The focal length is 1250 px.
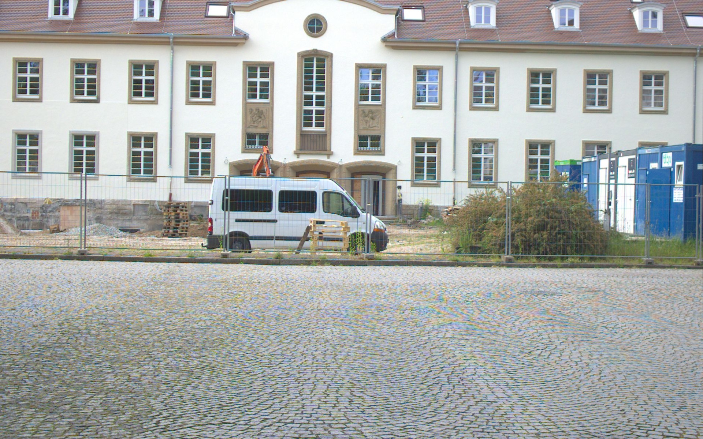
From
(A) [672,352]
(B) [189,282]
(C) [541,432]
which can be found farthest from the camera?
(B) [189,282]

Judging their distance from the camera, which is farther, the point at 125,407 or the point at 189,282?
the point at 189,282

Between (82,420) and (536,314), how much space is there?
29.7 ft

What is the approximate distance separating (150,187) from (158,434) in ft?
189

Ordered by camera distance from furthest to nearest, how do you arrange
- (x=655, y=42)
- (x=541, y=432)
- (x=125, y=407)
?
(x=655, y=42) → (x=125, y=407) → (x=541, y=432)

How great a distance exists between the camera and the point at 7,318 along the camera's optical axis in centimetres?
1507

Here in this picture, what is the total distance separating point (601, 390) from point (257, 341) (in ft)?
13.3

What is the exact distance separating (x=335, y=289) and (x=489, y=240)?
13488mm

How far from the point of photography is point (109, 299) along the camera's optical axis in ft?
58.0

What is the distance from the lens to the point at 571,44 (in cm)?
6472

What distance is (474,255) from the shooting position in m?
31.0

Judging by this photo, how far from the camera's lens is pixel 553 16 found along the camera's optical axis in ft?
218

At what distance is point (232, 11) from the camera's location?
2601 inches

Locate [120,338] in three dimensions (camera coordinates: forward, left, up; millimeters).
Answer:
(13257, 2413, -1298)

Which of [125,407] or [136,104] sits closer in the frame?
[125,407]

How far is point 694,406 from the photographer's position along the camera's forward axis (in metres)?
9.64

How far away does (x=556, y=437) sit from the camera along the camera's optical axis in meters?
8.05

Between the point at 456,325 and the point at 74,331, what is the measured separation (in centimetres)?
441

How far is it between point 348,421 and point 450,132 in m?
57.2

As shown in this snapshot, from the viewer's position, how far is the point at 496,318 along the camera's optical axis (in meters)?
16.0

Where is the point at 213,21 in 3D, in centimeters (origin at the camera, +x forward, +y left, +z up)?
(6526, 707, 1002)

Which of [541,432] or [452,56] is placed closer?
[541,432]

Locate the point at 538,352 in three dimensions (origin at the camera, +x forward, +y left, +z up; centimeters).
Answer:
(1244, -187, -135)
